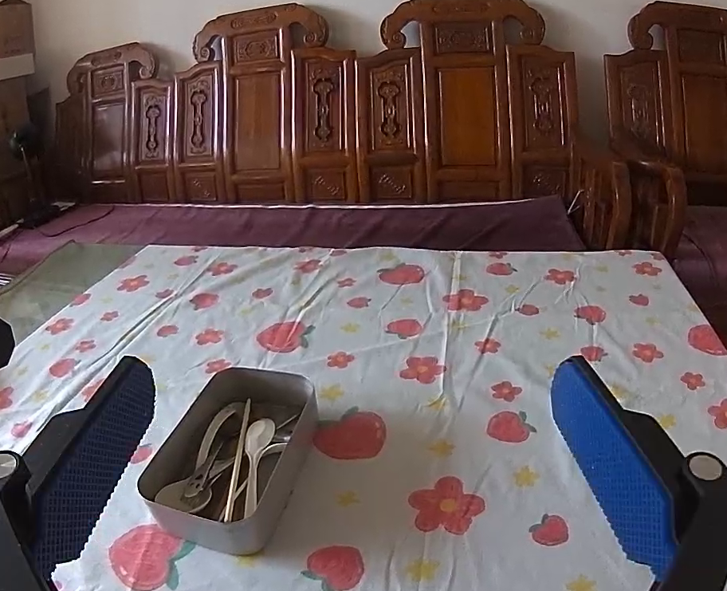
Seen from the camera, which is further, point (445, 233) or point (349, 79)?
point (349, 79)

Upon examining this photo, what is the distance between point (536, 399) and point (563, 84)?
115.3 centimetres

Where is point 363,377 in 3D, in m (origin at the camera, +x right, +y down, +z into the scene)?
(0.001, 0.103, 0.611)

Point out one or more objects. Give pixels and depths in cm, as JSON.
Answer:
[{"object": "cloth", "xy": [476, 327], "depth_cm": 68.8}, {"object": "tin", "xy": [229, 518], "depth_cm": 39.7}]

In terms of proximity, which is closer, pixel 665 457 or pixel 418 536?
pixel 665 457

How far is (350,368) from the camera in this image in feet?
2.067

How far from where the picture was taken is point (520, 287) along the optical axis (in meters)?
0.771

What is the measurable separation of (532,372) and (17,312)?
0.918 metres

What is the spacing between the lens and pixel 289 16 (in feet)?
4.715

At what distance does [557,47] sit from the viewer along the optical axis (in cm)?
132.4

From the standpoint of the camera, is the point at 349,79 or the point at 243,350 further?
the point at 349,79

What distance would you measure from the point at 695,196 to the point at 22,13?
286.6 centimetres

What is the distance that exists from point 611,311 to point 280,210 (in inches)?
43.45

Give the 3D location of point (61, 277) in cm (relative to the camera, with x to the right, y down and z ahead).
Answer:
(-65.5, -1.8, 92.7)

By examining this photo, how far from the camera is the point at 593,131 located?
1.409 m

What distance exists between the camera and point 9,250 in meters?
1.382

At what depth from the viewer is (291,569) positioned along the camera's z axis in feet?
1.236

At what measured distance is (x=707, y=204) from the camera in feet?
4.170
